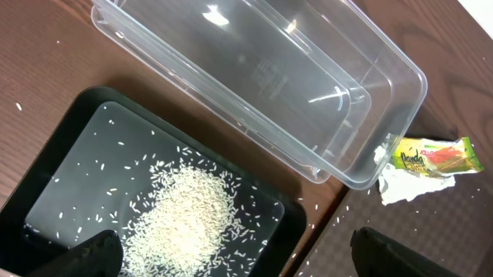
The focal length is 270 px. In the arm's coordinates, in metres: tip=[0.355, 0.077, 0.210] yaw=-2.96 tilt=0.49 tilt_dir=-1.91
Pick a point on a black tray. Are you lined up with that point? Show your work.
Black tray: at (64, 185)
Where the gripper would land: (184, 172)
Offset right in the picture: about -0.120 m
Offset up in the picture: about -0.012 m
Picture right, in the arm's axes = (cos(yaw), sin(yaw)) = (cos(-2.96), sin(-2.96)) = (-0.984, -0.181)
Picture up, in the arm's axes = (-sin(yaw), cos(yaw)) = (0.181, -0.984)
Move = offset right * picture right + offset up * picture up = -0.120 * (-0.984, -0.181) + (-0.012) * (0.181, -0.984) = (0.116, 0.034) m
New position = tip + move = (0.355, 0.077) + (0.116, 0.034) = (0.471, 0.111) m
Distance to move = sqrt(0.116^2 + 0.034^2) = 0.121 m
Lined up (within 0.02 m)? 0.121 >= 0.02, so no
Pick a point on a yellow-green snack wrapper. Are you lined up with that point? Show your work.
Yellow-green snack wrapper: at (439, 159)
Where the gripper would land: (184, 172)
Offset right in the picture: about 0.341 m
Offset up in the picture: about 0.013 m
Picture right, in the arm's axes = (cos(yaw), sin(yaw)) = (cos(-2.96), sin(-2.96)) = (-0.984, -0.181)
Picture up, in the arm's axes = (-sin(yaw), cos(yaw)) = (0.181, -0.984)
Move = offset right * picture right + offset up * picture up = 0.341 * (-0.984, -0.181) + 0.013 * (0.181, -0.984) = (-0.333, -0.075) m
New position = tip + move = (0.355, 0.077) + (-0.333, -0.075) = (0.022, 0.002) m
Distance to move = sqrt((-0.333)^2 + (-0.075)^2) = 0.341 m
Lined up (within 0.02 m)? 0.341 >= 0.02, so no
